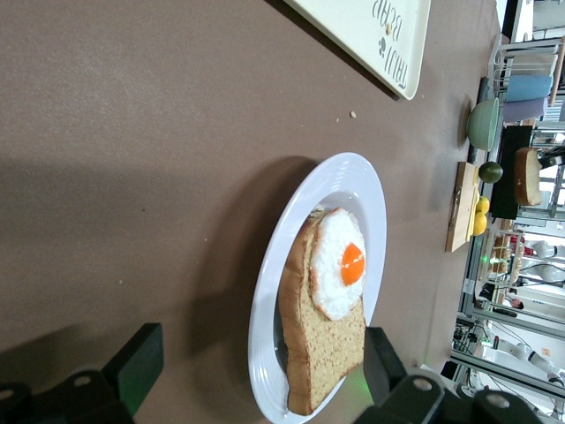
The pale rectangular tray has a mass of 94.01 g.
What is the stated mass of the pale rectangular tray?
94.01 g

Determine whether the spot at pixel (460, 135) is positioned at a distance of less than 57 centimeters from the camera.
no

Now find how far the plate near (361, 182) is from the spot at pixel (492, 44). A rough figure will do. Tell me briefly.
The straight-line distance between the spot at pixel (492, 44) and the plate near (361, 182) is 105 centimeters.

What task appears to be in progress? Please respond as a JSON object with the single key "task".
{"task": "preparing or serving a slice of bread topped with a fried egg"}

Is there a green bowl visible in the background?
Yes, a green bowl is visible in the background.

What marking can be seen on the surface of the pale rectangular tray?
Dark printed lettering

